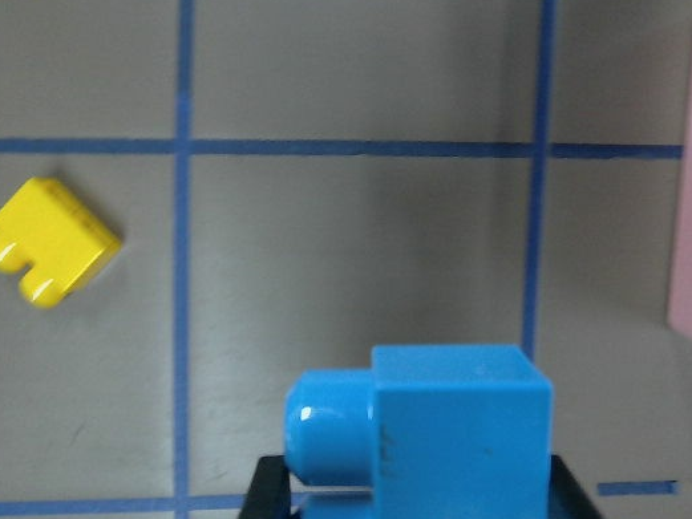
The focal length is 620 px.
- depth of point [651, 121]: 420 mm.
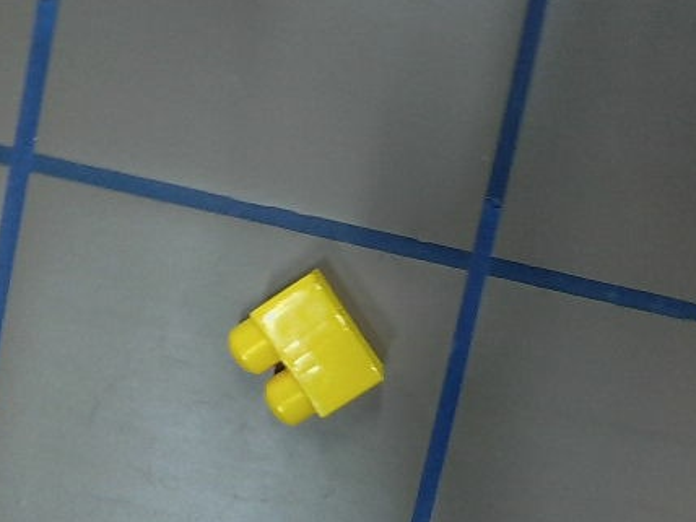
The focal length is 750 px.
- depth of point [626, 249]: 395 mm.
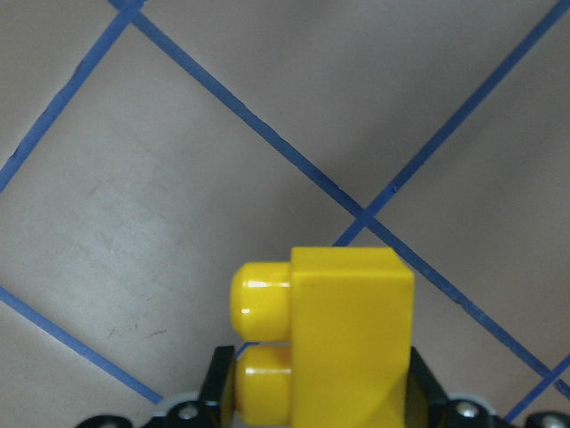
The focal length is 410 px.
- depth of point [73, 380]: 357 mm.
